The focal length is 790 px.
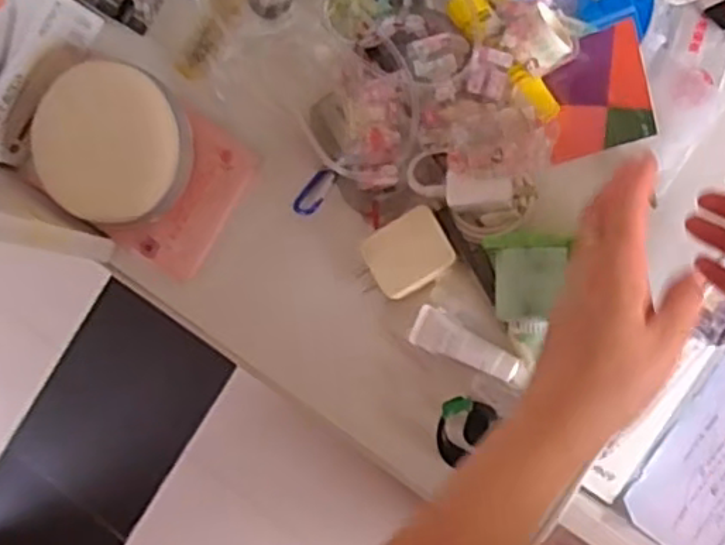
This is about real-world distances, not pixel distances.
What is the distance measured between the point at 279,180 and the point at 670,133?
0.269 m

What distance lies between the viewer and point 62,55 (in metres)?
0.635

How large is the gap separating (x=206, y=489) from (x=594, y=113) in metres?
1.113

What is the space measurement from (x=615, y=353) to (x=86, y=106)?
39.7cm

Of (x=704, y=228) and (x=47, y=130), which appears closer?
(x=704, y=228)

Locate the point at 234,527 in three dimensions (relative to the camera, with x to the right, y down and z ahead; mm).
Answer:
(-214, 444, 1399)

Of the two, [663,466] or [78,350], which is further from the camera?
[78,350]

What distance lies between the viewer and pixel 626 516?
1.947 feet

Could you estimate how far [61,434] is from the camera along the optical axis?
1.611 m

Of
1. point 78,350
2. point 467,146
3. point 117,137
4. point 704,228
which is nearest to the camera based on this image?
point 704,228

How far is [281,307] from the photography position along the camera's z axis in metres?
0.590

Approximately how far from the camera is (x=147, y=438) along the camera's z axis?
1.596 metres

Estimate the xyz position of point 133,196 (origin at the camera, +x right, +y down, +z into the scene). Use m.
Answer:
(-0.150, -0.049, 0.576)

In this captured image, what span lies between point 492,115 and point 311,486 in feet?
3.323

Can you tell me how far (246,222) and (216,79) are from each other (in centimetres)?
10.2

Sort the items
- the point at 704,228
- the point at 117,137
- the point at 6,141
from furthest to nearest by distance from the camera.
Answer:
the point at 6,141 > the point at 117,137 > the point at 704,228

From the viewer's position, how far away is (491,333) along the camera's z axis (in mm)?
528

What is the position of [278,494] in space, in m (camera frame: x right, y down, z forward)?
(-0.140, 0.388, 1.391)

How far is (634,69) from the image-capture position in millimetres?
487

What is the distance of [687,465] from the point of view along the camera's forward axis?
597mm

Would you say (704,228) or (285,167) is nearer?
(704,228)

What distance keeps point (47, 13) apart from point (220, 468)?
960mm

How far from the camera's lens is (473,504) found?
340 millimetres
